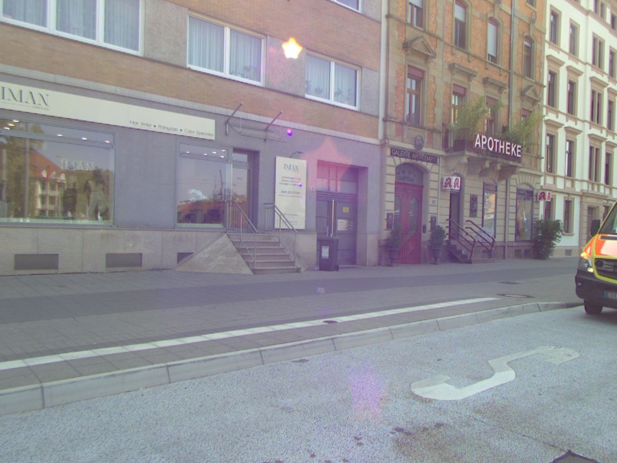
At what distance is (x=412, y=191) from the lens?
20.2 meters

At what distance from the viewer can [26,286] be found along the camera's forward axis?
9432 millimetres

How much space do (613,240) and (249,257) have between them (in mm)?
8566

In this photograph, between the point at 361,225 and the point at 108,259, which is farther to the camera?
the point at 361,225

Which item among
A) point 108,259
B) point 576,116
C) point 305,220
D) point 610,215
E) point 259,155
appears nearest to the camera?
point 610,215

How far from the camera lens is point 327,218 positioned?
58.7 feet

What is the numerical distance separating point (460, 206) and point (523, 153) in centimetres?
574

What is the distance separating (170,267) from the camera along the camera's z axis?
13456mm

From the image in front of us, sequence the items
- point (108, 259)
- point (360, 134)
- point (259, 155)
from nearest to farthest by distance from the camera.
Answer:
point (108, 259) → point (259, 155) → point (360, 134)

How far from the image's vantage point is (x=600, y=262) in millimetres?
8245

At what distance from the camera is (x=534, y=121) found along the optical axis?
77.5 feet

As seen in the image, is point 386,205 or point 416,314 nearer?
point 416,314

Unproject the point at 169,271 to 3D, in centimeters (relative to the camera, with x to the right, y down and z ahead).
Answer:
(-355, 99, 1266)

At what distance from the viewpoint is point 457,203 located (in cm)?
2274

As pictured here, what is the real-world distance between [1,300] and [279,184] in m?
9.11

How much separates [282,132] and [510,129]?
13.1 meters

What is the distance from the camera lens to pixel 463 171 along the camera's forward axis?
2228cm

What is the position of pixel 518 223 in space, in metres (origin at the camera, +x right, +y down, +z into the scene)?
(10.76, -0.39, 25.35)

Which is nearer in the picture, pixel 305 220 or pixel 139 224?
pixel 139 224

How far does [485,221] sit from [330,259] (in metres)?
12.2

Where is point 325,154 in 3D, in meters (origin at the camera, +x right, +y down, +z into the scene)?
(0.60, -2.54, 17.03)

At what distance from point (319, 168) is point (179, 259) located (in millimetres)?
6305

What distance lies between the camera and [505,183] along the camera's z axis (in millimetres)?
24667
